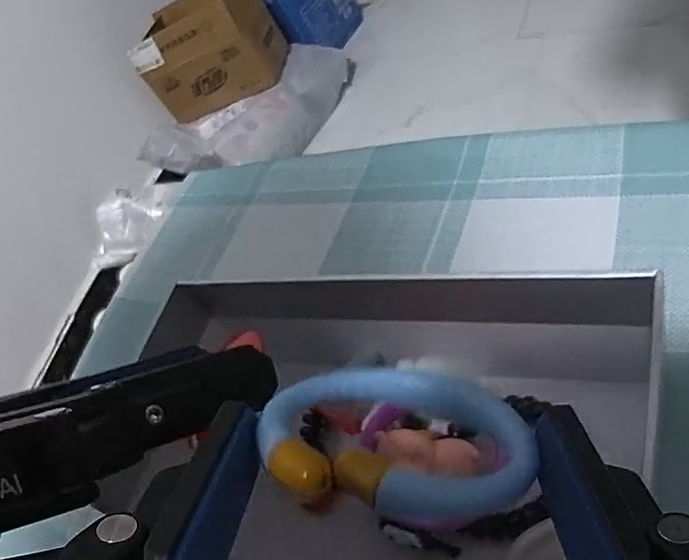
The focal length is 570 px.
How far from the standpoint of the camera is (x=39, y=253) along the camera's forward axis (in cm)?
102.1

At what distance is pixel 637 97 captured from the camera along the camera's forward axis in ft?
2.695

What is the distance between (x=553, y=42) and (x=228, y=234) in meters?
0.933

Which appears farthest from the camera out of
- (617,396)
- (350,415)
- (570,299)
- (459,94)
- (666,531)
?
(459,94)

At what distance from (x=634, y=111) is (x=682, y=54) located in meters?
0.184

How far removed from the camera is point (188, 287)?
22.4cm

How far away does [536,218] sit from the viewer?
0.780ft

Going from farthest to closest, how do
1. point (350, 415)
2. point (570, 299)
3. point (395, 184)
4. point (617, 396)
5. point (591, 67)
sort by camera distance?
point (591, 67), point (395, 184), point (350, 415), point (617, 396), point (570, 299)

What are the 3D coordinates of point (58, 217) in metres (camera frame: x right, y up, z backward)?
(-0.583, 0.123, -1.051)

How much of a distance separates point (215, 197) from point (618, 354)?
28.0 centimetres

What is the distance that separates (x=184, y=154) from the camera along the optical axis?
3.775 feet

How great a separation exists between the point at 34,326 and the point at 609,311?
1123 millimetres

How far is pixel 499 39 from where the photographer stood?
108.3cm

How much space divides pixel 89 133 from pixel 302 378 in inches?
41.54

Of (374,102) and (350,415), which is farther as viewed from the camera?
(374,102)

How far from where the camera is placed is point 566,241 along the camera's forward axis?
22.4cm

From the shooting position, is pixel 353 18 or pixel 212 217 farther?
pixel 353 18

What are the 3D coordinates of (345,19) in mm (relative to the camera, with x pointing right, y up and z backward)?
(-8, 656, -1341)

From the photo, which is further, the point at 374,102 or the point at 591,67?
the point at 374,102

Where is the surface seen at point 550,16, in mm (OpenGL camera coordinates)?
(428, 561, -1061)

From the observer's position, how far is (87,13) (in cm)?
104.3

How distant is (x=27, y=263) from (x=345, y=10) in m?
0.955

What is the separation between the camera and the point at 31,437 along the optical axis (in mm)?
91
